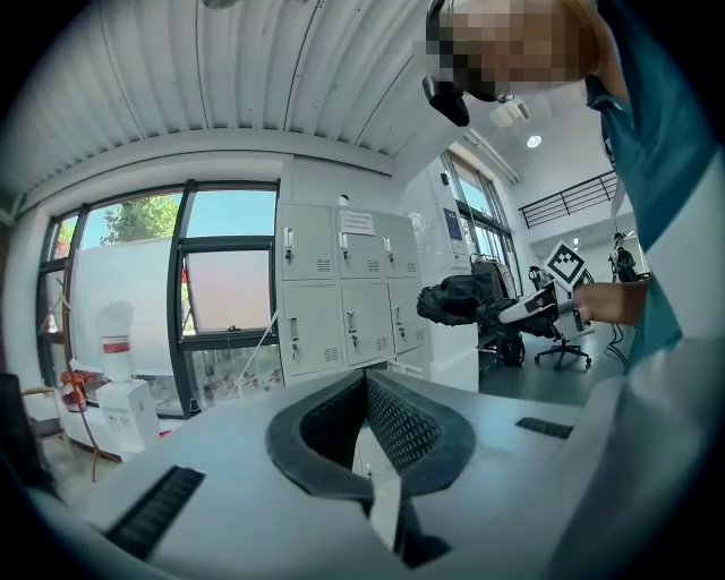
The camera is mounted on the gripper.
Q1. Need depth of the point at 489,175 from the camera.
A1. About 4.33 m.

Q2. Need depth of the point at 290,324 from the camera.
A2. About 0.77 m.

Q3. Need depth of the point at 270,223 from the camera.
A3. About 1.54 m.

